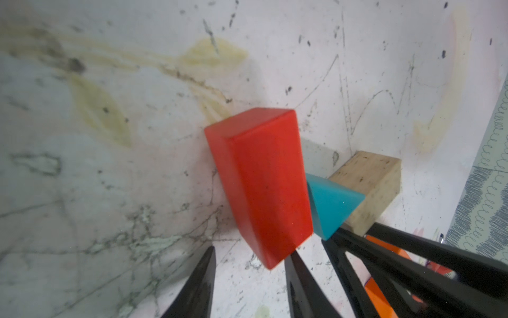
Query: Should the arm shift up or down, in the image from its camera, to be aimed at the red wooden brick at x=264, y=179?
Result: up
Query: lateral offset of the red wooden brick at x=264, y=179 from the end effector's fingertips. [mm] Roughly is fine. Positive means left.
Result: -5
